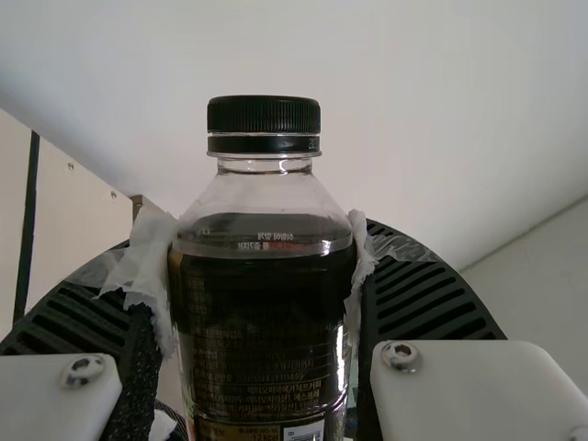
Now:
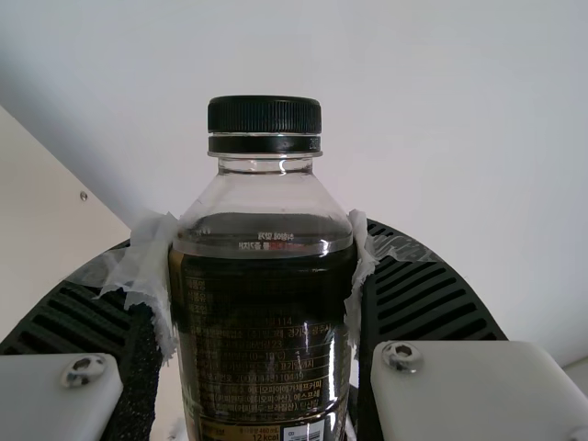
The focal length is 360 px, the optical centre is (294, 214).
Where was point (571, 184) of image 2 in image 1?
[516, 40]
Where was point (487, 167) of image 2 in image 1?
[427, 18]
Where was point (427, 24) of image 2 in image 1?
out of view
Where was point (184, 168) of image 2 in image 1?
[60, 27]
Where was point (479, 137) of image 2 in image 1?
out of view
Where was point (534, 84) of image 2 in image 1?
out of view
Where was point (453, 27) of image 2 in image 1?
out of view
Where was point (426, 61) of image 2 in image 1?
out of view
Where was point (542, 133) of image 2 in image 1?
out of view
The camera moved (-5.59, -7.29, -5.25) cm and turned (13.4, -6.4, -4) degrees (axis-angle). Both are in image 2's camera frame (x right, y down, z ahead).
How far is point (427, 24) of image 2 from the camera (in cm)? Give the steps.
Same point in image 1: out of view, so can't triangulate
Depth ≈ 43.9 cm
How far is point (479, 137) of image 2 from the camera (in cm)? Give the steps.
Same point in image 1: out of view, so can't triangulate
Depth ≈ 58.9 cm
